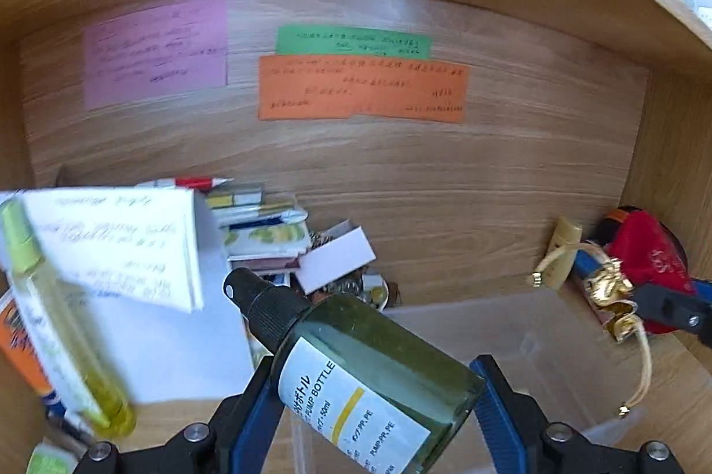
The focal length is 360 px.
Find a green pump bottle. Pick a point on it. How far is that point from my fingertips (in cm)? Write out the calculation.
Where the fingertips would meet: at (379, 364), depth ≈ 13.1 cm
Green pump bottle: at (368, 378), depth ≈ 8.6 cm
Ahead = object depth − fingertip depth = 8.6 − 13.1 = -4.5 cm
Right of the fingertips ≈ -0.2 cm
Down from the fingertips ≈ -0.8 cm
Total distance = √(ahead² + right² + down²) = √((-4.5)² + (-0.2)² + (-0.8)²) = 4.6 cm
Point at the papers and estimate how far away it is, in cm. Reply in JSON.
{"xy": [119, 239], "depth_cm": 15.6}
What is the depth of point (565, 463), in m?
0.060
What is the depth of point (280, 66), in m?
0.272
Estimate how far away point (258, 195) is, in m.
0.284
